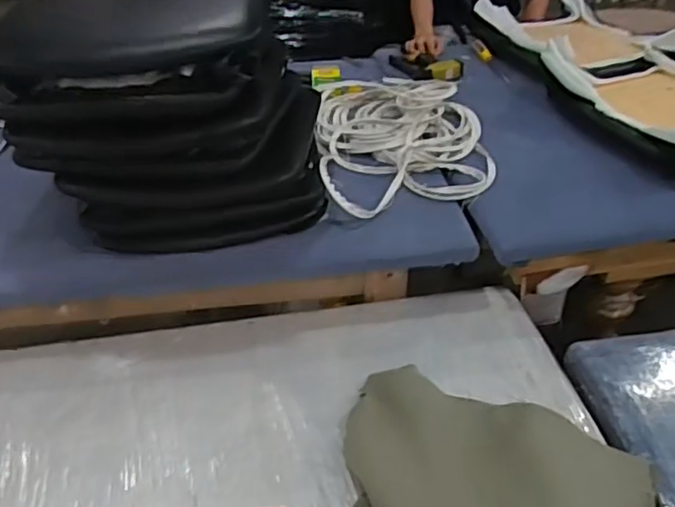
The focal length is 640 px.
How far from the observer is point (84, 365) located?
1.092 metres

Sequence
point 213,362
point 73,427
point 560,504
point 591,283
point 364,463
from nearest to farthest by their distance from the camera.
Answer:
point 560,504, point 364,463, point 73,427, point 213,362, point 591,283

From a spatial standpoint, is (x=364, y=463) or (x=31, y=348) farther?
(x=31, y=348)

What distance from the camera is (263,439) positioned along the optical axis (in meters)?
0.978

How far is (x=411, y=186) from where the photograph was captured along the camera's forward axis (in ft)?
4.125

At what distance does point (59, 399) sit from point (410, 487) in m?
0.599

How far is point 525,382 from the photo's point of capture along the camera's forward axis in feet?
3.329

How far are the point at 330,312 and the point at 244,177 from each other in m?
0.304

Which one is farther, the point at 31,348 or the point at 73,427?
the point at 31,348

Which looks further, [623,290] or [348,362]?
[623,290]

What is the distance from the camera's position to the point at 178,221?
3.509 feet

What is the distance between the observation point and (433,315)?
3.669 ft

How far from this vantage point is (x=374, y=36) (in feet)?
9.302

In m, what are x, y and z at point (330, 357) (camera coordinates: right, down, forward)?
(-0.011, 0.180, 1.093)

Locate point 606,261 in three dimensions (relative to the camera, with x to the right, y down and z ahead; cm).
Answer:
(50.1, 1.5, 118.5)

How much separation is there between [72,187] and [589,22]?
144.6 centimetres

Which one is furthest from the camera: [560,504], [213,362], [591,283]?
[591,283]

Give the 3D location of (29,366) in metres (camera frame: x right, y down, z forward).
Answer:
(-0.532, 0.195, 1.093)

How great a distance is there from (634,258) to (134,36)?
3.169 feet

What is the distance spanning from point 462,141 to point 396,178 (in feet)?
0.646

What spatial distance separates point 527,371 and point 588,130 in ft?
1.907

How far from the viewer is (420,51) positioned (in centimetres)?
169.0

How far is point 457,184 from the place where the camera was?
4.198 feet
